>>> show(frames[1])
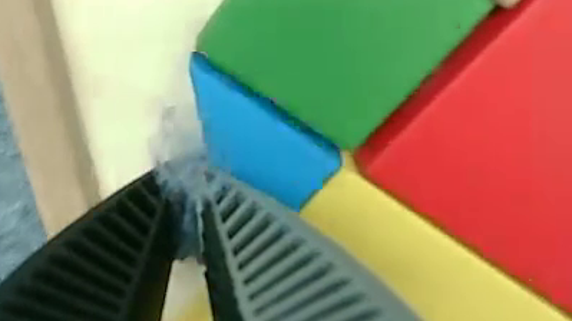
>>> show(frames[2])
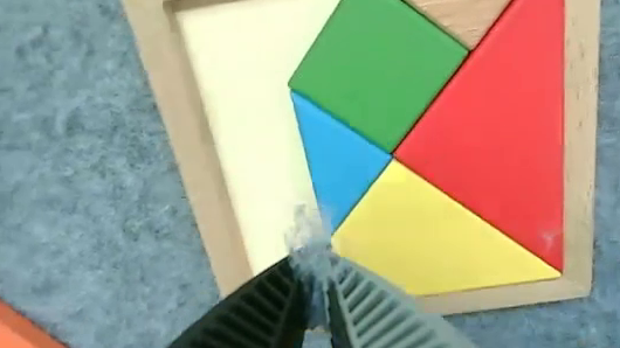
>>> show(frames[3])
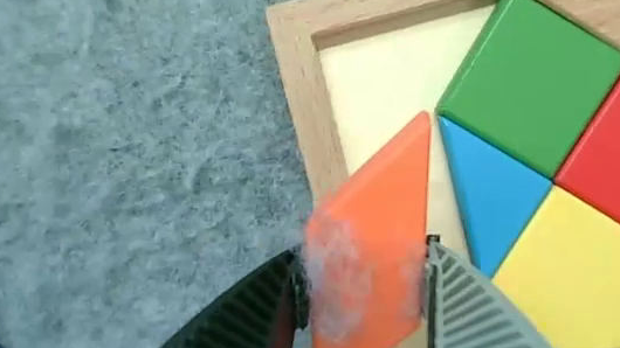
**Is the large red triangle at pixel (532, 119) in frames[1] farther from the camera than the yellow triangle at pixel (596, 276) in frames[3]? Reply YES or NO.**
NO

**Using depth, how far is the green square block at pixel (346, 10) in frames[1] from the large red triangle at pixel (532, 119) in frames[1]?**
4 cm

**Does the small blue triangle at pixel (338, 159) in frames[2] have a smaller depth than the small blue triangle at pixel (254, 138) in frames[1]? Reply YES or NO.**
NO

